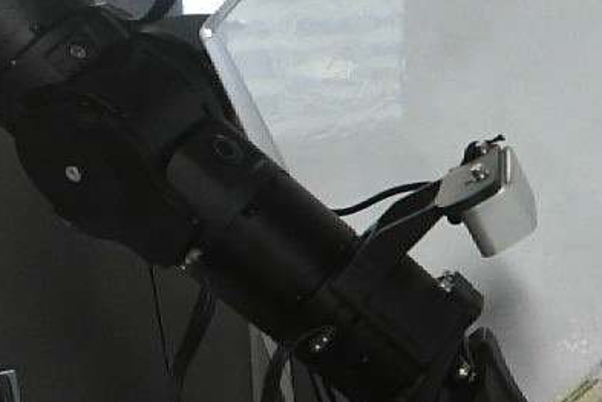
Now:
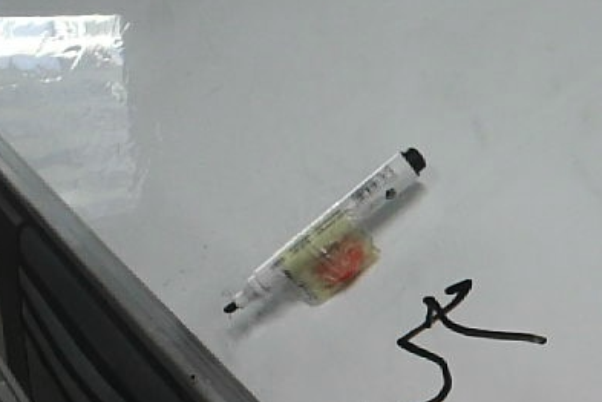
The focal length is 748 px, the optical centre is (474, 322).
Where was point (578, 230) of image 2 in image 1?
out of view
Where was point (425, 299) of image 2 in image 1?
out of view
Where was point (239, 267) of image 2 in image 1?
out of view
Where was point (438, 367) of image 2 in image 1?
out of view
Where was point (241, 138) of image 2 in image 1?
[523, 249]
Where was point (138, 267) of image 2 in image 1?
hidden
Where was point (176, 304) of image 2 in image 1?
out of view
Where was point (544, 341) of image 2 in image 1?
out of view
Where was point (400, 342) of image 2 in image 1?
out of view
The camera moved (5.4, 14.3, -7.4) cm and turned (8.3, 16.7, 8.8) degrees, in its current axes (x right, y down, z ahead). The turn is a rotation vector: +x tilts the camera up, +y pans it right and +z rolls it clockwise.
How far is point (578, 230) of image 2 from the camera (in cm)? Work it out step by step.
Match in image 1: out of view, so can't triangulate
Depth: about 35.7 cm
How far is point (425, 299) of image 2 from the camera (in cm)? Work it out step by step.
Match in image 1: out of view, so can't triangulate
Depth: about 37.5 cm
